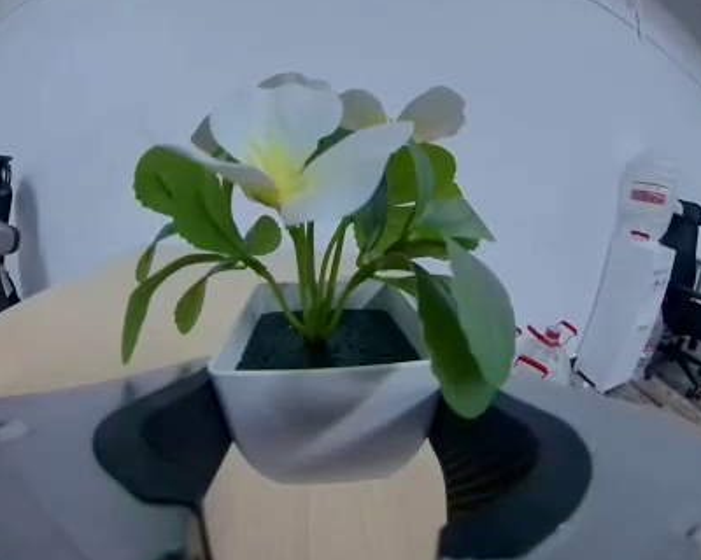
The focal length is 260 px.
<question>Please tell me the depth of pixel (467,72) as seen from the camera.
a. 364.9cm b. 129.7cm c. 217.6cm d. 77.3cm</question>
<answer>d.</answer>
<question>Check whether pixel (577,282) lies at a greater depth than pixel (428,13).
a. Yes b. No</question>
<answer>a.</answer>
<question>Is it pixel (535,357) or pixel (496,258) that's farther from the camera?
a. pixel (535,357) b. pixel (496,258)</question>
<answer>b.</answer>
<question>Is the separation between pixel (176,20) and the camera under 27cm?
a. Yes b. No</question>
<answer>b.</answer>
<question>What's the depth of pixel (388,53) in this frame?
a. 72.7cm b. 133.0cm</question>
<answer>a.</answer>
